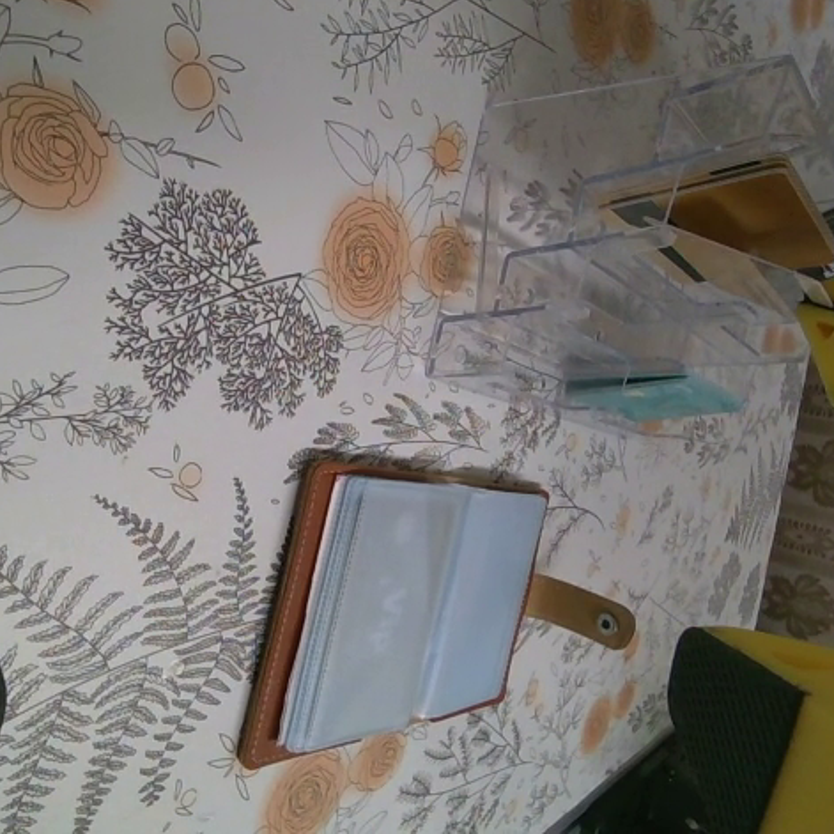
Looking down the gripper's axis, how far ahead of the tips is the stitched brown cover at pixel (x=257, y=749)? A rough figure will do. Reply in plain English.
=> 8 centimeters more.
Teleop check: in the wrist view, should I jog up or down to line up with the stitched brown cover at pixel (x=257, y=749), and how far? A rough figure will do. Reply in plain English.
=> Moving 13 centimeters down aligns it.
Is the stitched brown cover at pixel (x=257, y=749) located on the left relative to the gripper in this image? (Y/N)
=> Y.
